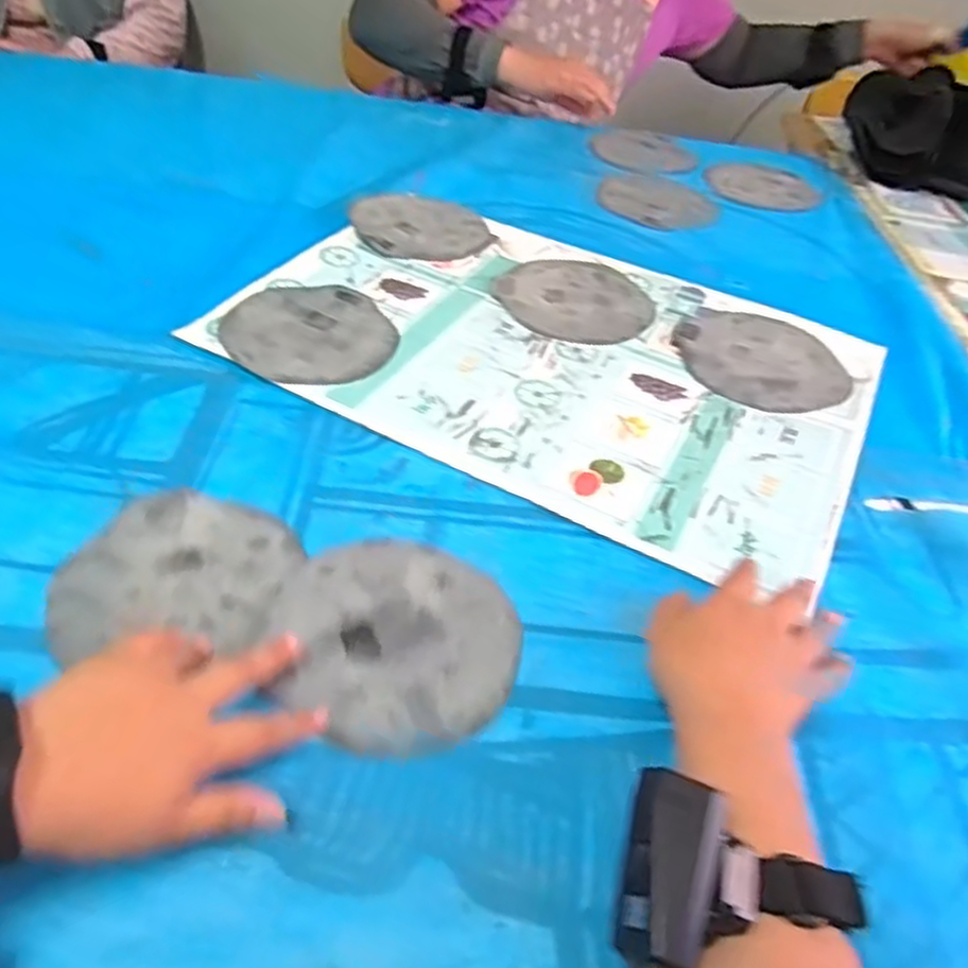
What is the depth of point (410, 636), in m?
0.45
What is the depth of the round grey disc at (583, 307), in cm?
75.8
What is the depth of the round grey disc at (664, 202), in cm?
95.9
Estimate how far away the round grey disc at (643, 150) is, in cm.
108.9
